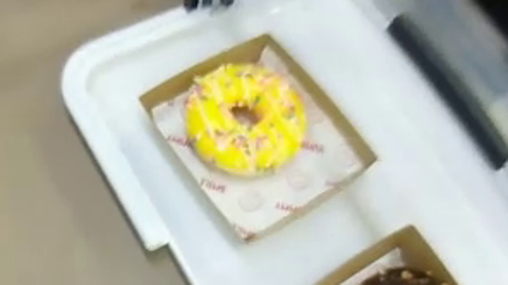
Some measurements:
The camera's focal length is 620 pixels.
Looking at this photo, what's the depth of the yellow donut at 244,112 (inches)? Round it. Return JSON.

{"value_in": 19}

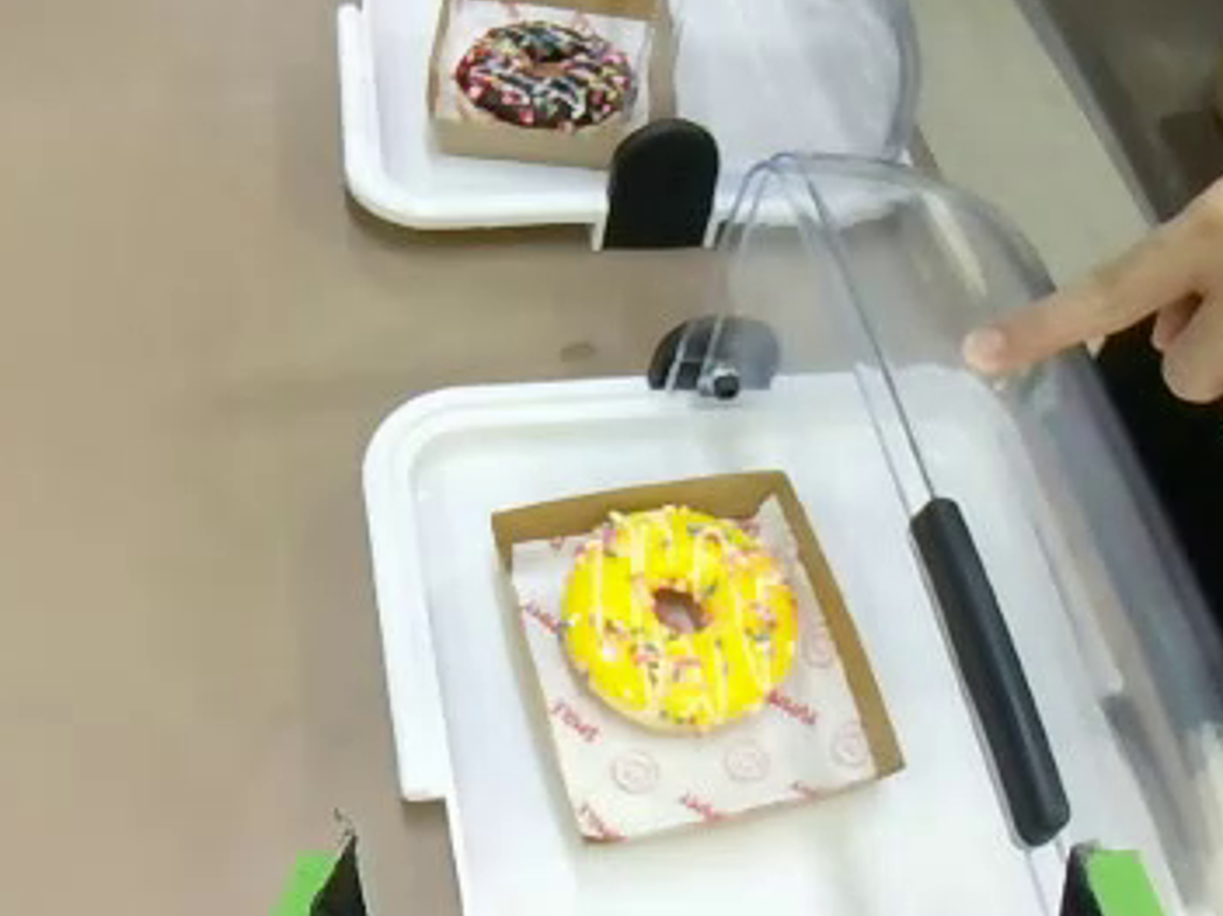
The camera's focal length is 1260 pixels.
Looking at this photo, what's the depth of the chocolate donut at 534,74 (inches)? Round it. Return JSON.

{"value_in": 25}

